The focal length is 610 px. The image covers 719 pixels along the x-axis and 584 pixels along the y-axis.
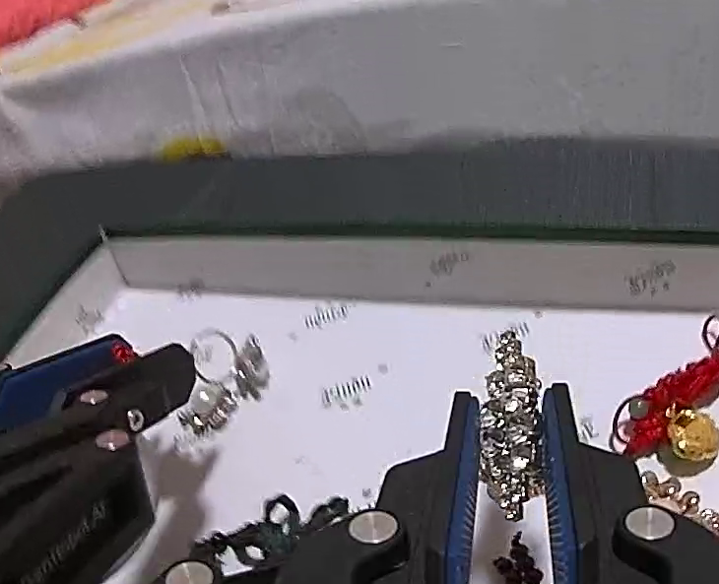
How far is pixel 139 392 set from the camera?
14.4 centimetres

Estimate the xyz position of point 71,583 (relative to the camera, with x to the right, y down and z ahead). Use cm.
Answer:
(-4.8, 4.5, 7.9)

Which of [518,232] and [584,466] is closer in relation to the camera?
[584,466]

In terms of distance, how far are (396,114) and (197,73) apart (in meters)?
0.187

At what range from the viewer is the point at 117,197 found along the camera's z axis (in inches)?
17.63

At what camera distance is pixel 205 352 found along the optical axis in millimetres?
243

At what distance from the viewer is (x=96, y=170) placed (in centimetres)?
52.3

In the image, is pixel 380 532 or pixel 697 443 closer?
pixel 380 532

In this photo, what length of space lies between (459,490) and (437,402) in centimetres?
10.7

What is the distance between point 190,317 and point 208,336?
1.9 cm

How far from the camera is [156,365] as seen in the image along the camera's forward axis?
0.164 metres

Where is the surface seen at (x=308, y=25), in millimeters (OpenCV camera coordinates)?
(-45, -194, 416)

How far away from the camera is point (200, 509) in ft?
0.604

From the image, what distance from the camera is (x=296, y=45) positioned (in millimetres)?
423

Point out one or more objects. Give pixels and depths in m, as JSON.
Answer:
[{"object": "rhinestone strip", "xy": [512, 436], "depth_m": 0.122}]

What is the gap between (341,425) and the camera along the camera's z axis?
0.647ft

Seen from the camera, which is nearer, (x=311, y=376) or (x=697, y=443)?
(x=697, y=443)

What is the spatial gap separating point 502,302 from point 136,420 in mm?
137
